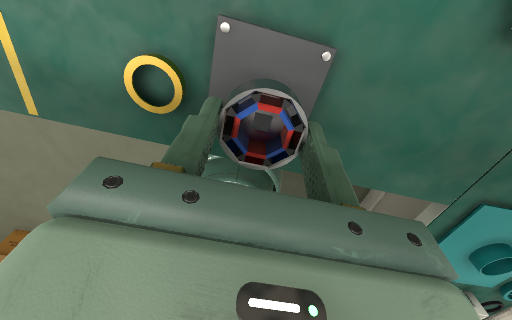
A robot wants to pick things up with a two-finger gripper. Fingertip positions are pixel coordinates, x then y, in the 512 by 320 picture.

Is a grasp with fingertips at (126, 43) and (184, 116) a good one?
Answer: Yes

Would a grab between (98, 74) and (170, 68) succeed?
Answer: No

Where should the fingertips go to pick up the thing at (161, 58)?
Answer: [[128, 47], [182, 115]]

